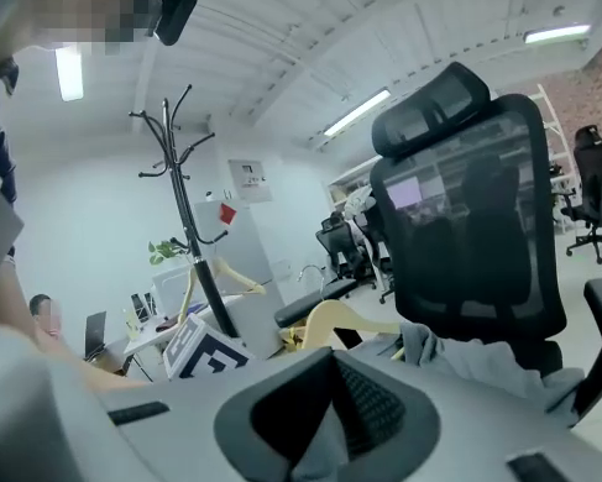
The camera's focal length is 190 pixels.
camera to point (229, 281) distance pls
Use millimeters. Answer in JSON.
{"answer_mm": 1472}
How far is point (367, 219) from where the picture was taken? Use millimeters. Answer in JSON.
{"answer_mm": 1691}
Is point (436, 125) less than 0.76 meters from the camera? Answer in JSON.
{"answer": true}
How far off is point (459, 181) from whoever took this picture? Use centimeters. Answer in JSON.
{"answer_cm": 34.9}
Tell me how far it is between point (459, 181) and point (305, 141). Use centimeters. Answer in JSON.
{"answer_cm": 371.5}
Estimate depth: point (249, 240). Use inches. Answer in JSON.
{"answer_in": 66.6}
